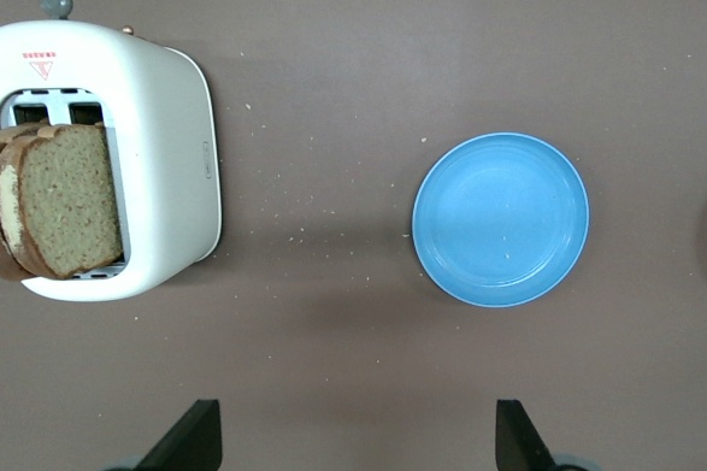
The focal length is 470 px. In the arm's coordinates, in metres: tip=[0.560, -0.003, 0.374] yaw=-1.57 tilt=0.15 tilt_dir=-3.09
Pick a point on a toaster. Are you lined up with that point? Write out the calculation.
Toaster: pixel (68, 71)
Spot straight below the gripper: (377, 210)
Error right in the image ≈ -0.226 m
Error up in the image ≈ 0.140 m
Image right, in the arm's axes = (cos(yaw), sin(yaw)) = (cos(-1.57), sin(-1.57)) = (0.001, -1.000)
Image up, in the arm's axes = (-sin(yaw), cos(yaw)) = (1.000, 0.001)
Move = error right × image right + error up × image up = -0.226 × (0.001, -1.000) + 0.140 × (1.000, 0.001) = (0.140, 0.226) m
Goal = tip + move = (0.560, -0.003) + (0.140, 0.226) = (0.700, 0.223) m
Length of the move = √(0.140² + 0.226²) = 0.266 m
Lined up (within 0.02 m)? 0.266 ≥ 0.02, so no
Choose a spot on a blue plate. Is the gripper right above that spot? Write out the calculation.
Blue plate: pixel (501, 206)
Spot straight below the gripper: (377, 210)
Error right in the image ≈ 0.142 m
Error up in the image ≈ 0.002 m
Image right, in the arm's axes = (cos(yaw), sin(yaw)) = (cos(-1.57), sin(-1.57)) = (0.001, -1.000)
Image up, in the arm's axes = (-sin(yaw), cos(yaw)) = (1.000, 0.001)
Move = error right × image right + error up × image up = 0.142 × (0.001, -1.000) + 0.002 × (1.000, 0.001) = (0.002, -0.142) m
Goal = tip + move = (0.560, -0.003) + (0.002, -0.142) = (0.562, -0.145) m
Length of the move = √(0.002² + (-0.142)²) = 0.142 m
Lined up (within 0.02 m)? 0.142 ≥ 0.02, so no
